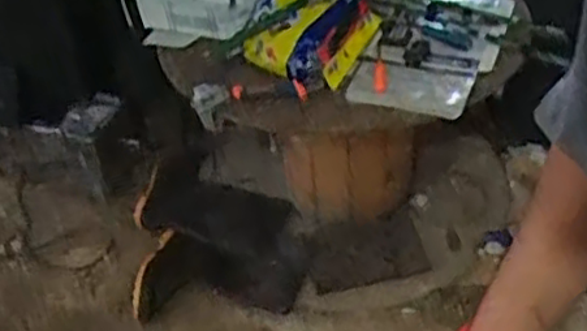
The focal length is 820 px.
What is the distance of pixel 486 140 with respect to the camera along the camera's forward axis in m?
2.143

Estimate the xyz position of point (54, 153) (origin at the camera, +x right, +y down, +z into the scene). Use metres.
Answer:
(-0.562, -0.029, 1.944)

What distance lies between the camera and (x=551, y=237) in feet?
1.845

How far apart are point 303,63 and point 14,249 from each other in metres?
0.855

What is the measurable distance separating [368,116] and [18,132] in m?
0.829

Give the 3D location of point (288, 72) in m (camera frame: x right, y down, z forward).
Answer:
(-0.010, -0.176, 1.538)

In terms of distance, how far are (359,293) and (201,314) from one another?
0.324 meters

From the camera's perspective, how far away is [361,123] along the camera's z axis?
144.6cm

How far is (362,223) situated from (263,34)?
1.739 feet

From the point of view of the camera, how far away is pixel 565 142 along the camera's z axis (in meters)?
0.475

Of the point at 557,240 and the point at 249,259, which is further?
the point at 249,259

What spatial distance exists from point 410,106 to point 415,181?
502 millimetres

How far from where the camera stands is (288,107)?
1.540 m

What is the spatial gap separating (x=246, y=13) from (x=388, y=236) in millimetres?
656

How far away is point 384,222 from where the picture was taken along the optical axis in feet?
6.170

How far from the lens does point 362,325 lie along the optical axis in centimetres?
163.0

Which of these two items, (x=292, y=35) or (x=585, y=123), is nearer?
(x=585, y=123)

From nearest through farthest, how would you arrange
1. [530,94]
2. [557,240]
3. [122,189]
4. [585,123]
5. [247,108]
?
[585,123]
[557,240]
[247,108]
[122,189]
[530,94]

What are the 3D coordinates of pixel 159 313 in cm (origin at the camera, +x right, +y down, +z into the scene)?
(-26.6, 29.4, 164.2)

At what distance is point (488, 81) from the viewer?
1.541m

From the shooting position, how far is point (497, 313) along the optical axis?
0.593 metres

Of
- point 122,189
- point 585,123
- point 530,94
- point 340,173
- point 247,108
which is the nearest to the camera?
point 585,123

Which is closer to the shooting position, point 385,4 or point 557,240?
point 557,240
